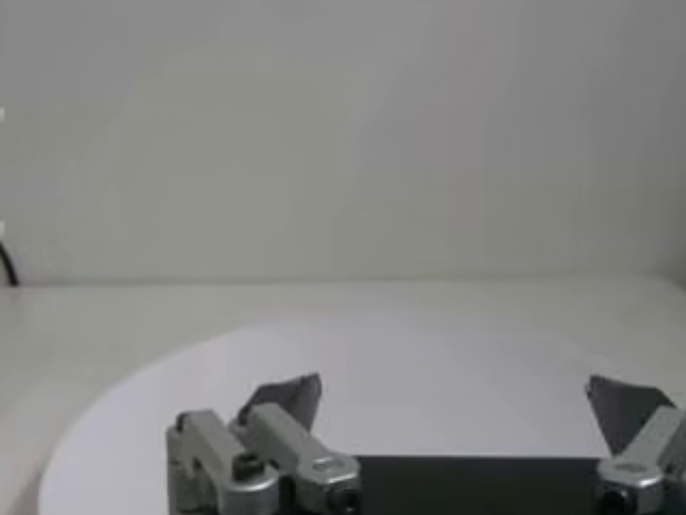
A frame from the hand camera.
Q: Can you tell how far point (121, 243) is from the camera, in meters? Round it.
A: 0.69 meters
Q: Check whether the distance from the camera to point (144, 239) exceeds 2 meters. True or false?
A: False
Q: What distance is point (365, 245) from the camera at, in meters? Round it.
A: 0.68 meters
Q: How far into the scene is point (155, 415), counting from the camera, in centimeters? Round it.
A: 43 centimeters
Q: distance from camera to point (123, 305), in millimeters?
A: 651 millimeters
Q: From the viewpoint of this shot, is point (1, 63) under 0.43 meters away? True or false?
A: False
